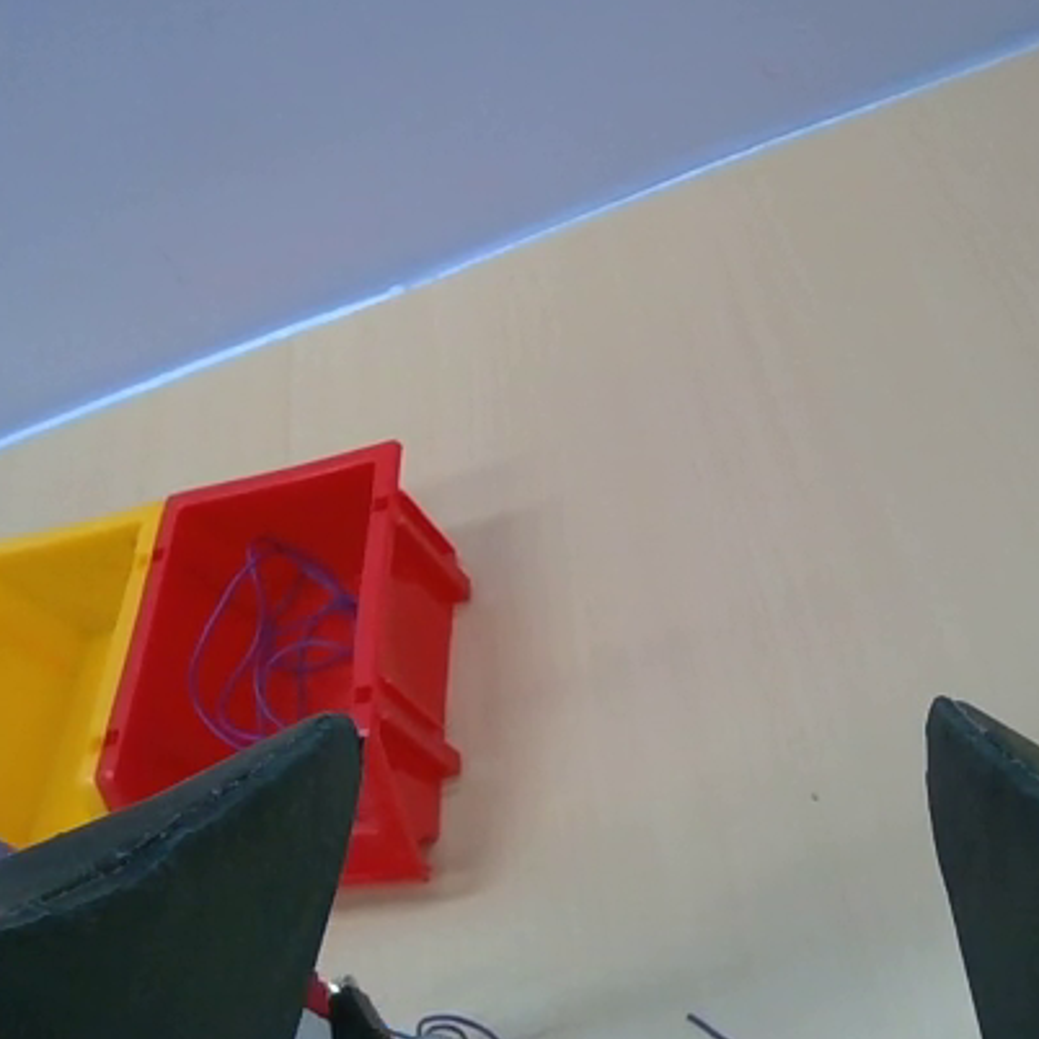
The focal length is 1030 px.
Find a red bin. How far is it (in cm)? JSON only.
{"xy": [339, 510], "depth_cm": 46.0}
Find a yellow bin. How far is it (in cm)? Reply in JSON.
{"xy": [1, 722], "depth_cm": 48.8}
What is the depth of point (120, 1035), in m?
0.086
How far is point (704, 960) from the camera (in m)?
0.372
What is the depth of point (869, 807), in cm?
38.2
